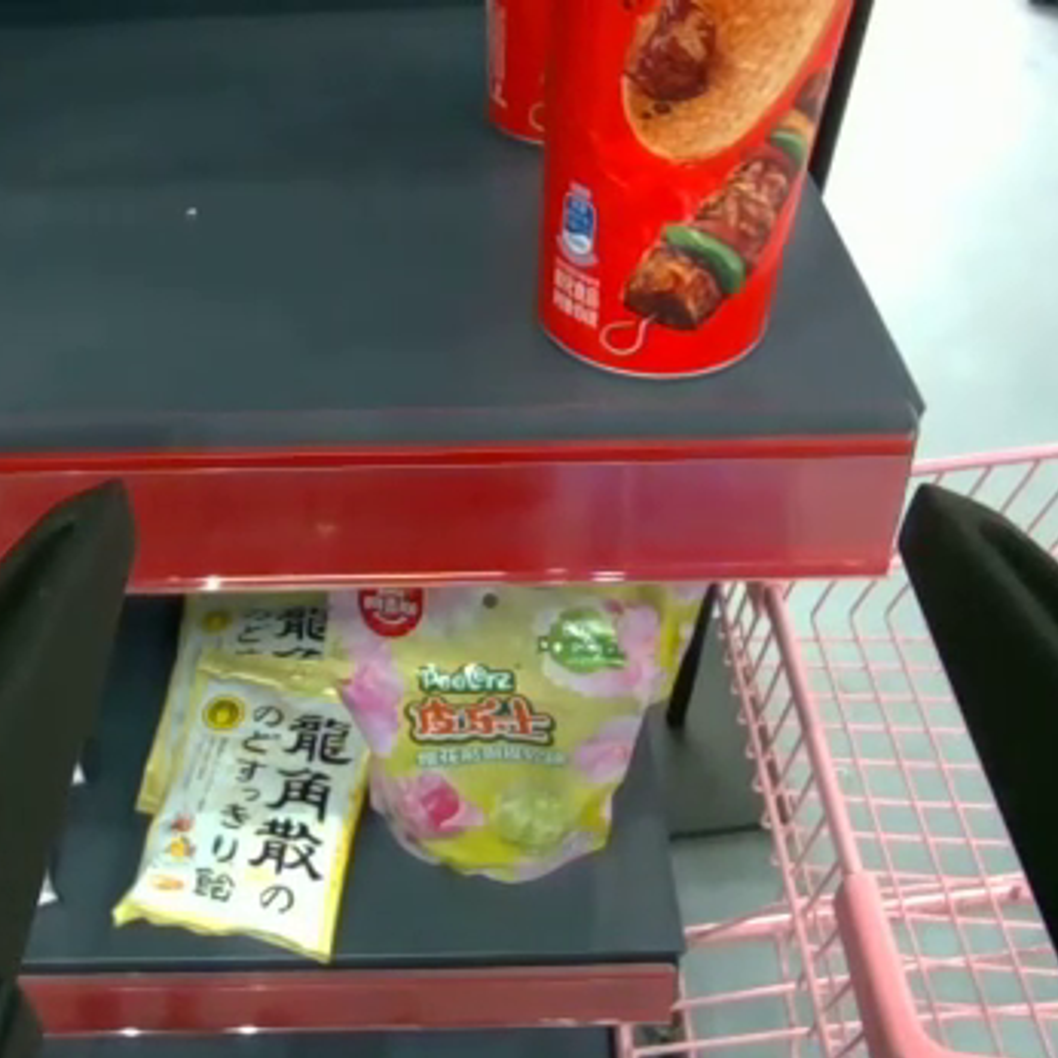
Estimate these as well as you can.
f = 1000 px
Quick check: width of the yellow packet at (246, 851)? Round it. Answer in a sentence.
Answer:
Edge to edge, the yellow packet at (246, 851) spans 12 cm.
Compute the real length of the yellow packet at (246, 851). Round it. Answer in a sentence.
Answer:
In real life, the yellow packet at (246, 851) is about 18 cm long.
Measure the straight-line distance from the yellow packet at (246, 851) to the red can at (689, 77). Round it. Answer in a sentence.
Answer:
The direct distance between the yellow packet at (246, 851) and the red can at (689, 77) works out to 51 cm.
